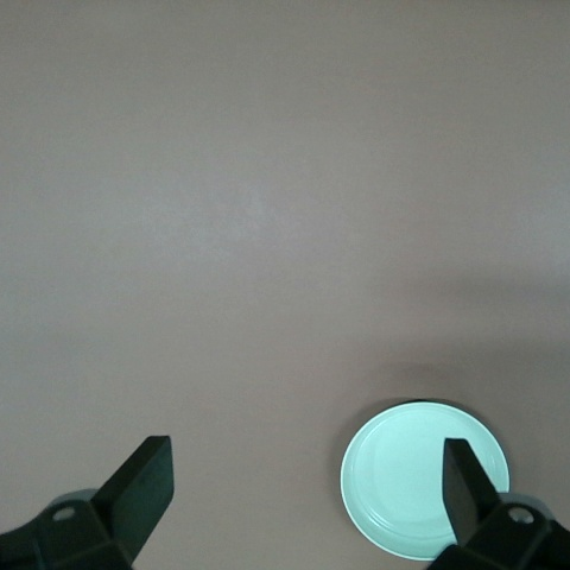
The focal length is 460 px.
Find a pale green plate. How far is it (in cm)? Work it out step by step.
Pixel: (392, 469)
Edges: (361, 531), (475, 419)
Size in the image = sqrt((475 - 361)**2 + (531 - 419)**2) = 160 px
Actual size ~ 18.6 cm
Depth = focal length * actual size / size in the image = 460 * 18.6 / 160 = 53.5 cm
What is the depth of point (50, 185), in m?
0.540
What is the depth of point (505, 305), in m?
0.529
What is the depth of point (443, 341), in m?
0.537
